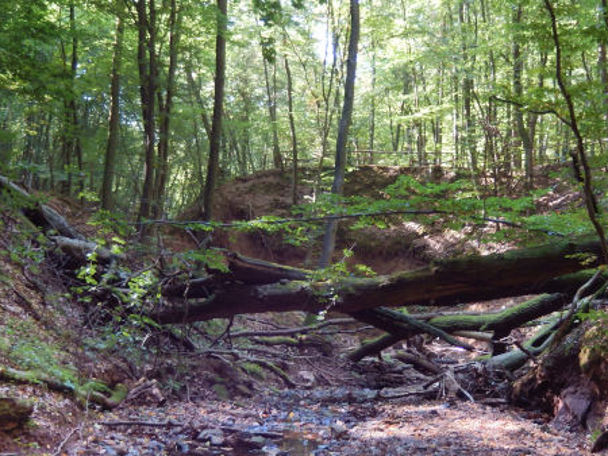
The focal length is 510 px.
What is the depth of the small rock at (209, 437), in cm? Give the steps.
Edges: (199, 432), (225, 441)
Real size ≈ 32.4 cm
Size in the image = √((225 − 199)² + (441 − 432)²) = 28 px
Depth = focal length × real size ÷ size in the image = 510 × 32.4 ÷ 28 = 590.1 cm
